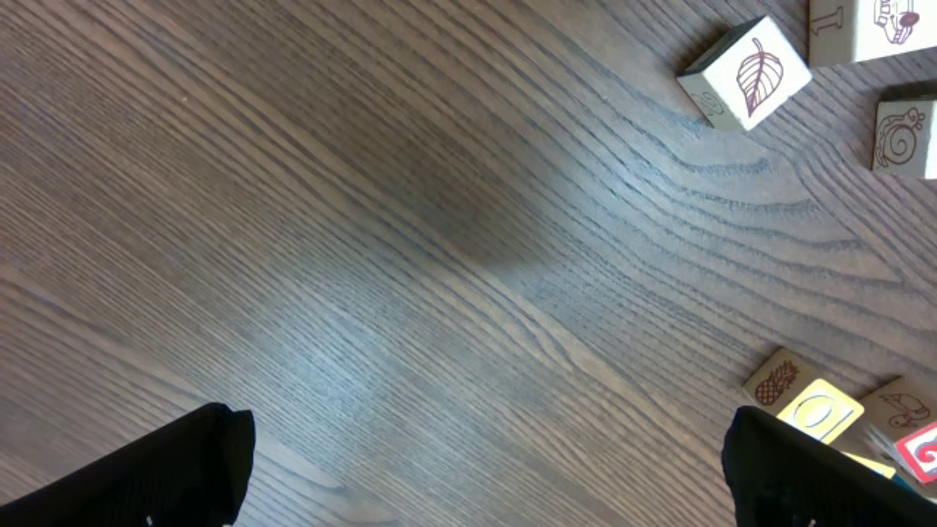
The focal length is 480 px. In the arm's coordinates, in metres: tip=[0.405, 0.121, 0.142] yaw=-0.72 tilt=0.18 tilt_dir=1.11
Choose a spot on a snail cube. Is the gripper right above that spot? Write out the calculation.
Snail cube: pixel (905, 135)
Going straight down, the gripper lands at: (482, 252)
Gap right in the image ≈ 0.170 m
Gap up in the image ≈ 0.059 m
Image right, in the arm's axes = (cos(yaw), sin(yaw)) = (cos(-0.72), sin(-0.72)) = (0.752, -0.659)
Image up, in the arm's axes = (-sin(yaw), cos(yaw)) = (0.659, 0.752)
Move = gap right * image right + gap up * image up = 0.170 * (0.752, -0.659) + 0.059 * (0.659, 0.752) = (0.167, -0.068) m
Goal = tip + move = (0.405, 0.121) + (0.167, -0.068) = (0.572, 0.053) m
Distance to move = sqrt(0.167^2 + (-0.068)^2) = 0.180 m
Lined up (within 0.02 m)? 0.180 >= 0.02, so no
